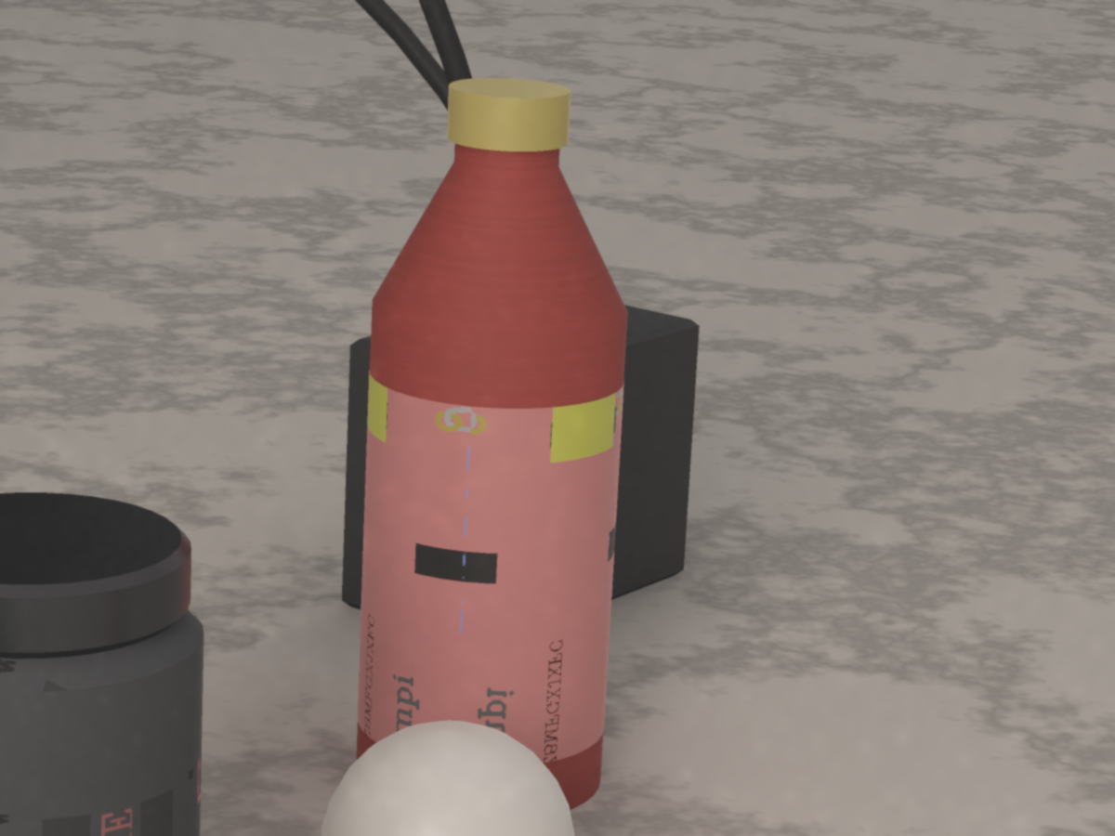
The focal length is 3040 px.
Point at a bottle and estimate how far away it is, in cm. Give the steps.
Pixel: (494, 450)
Edges: (367, 435), (619, 447)
Size in pixels = √((619 − 367)² + (447 − 435)²) = 252 px
Physical size ≈ 6.3 cm
Distance = focal length × physical size ÷ size in pixels = 3040 × 6.3 ÷ 252 = 76.0 cm
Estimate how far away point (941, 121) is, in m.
1.834
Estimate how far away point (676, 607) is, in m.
0.934
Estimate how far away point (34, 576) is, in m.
0.586
